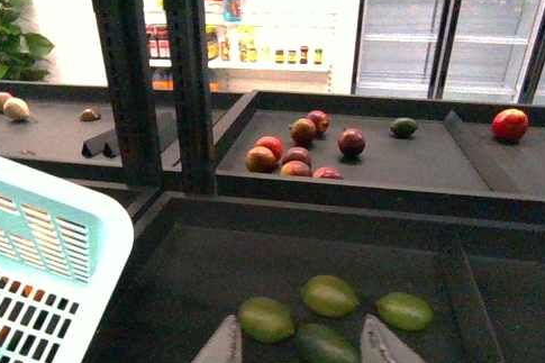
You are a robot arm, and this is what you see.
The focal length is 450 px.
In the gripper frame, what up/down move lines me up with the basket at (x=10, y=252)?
The gripper should go 0.175 m down.
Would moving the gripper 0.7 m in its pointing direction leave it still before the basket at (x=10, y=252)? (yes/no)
no
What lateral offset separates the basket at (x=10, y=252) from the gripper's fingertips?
Looks like 0.253 m to the left.
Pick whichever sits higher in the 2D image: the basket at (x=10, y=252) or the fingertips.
In the 2D image, the basket at (x=10, y=252) appears higher than the fingertips.
